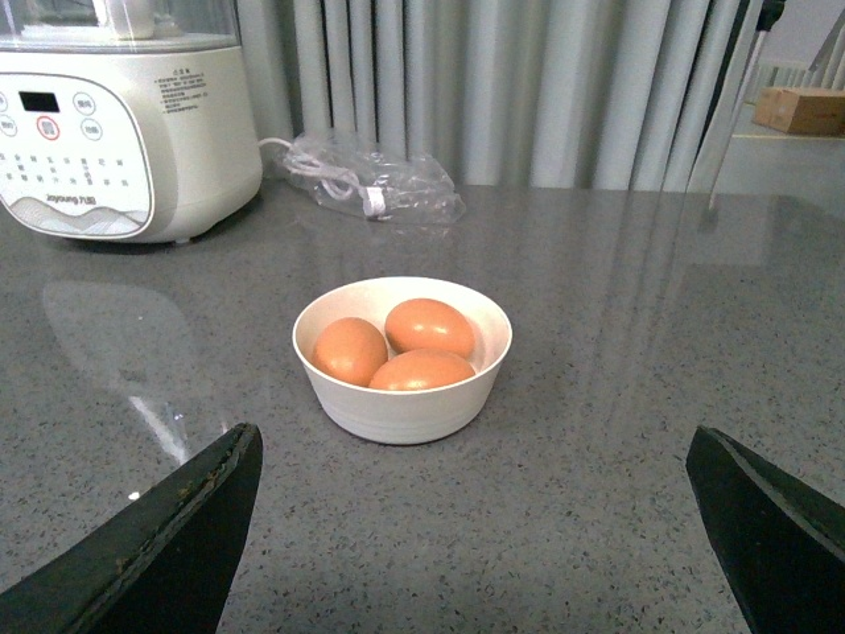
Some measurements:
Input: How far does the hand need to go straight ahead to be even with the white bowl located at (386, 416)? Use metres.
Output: 0.120 m.
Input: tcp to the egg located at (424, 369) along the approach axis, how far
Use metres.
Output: 0.137 m.
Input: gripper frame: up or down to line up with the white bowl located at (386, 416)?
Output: Down.
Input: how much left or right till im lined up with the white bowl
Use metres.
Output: Left: 0.026 m.
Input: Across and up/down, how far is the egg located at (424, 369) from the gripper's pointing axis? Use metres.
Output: Left: 0.008 m and down: 0.079 m.
